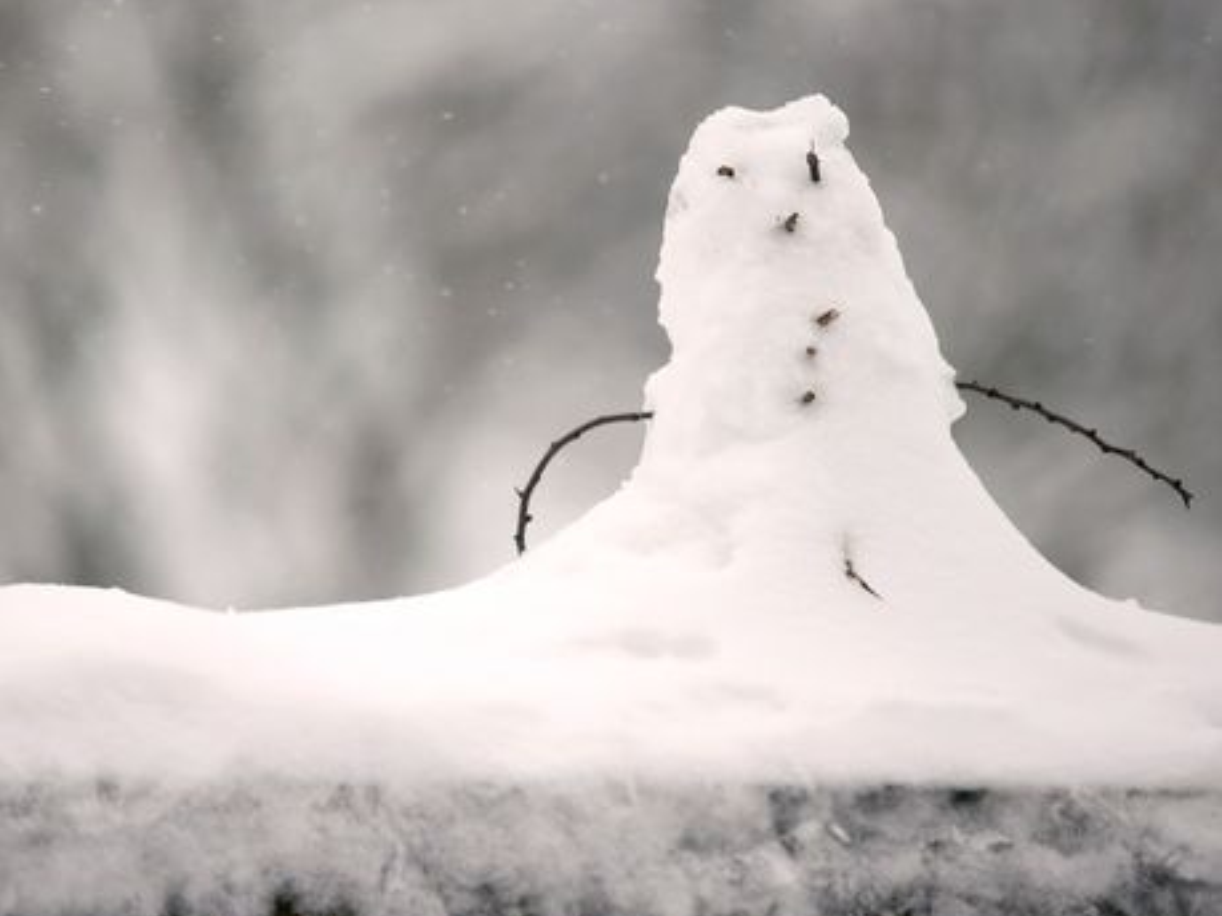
Q: I want to know how far the dark twig piece located at 1082,432 is from the spot at pixel 882,752. Give it in centimetres. Tell me briefly.
A: About 19.0cm.
Q: I'd like to know which is nearer the camera: the spot at pixel 611,802 or the dark twig piece located at 1082,432. Tell me briefly.
A: The spot at pixel 611,802 is nearer the lens.
Q: Pick the nearer of the spot at pixel 831,422 and the spot at pixel 882,752. Tell me briefly.
A: The spot at pixel 882,752 is nearer the lens.
Q: What's the distance to the spot at pixel 917,432 from the camera position? Give it in centimetres. Tell me briefly.
A: I'd estimate 45.6cm.
Q: How far is it from the spot at pixel 917,432 over to the spot at pixel 831,422? Give it in centimetres. Tell me briefly.
A: Somewhere around 2.9cm.
